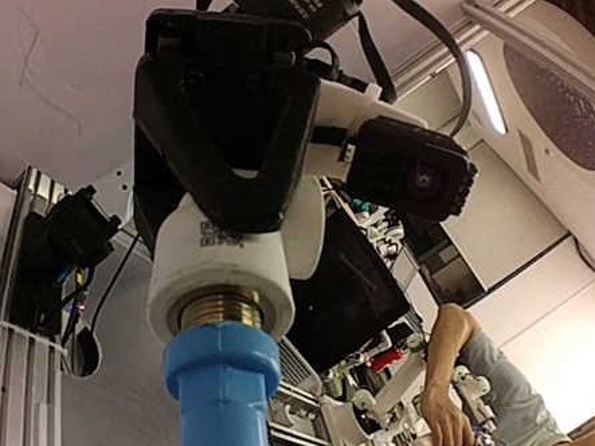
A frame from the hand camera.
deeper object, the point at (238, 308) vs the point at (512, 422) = point at (512, 422)
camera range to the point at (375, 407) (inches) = 39.9
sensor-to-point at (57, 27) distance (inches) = 20.1
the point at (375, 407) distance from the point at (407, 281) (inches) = 74.4
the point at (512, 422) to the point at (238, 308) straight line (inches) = 39.7
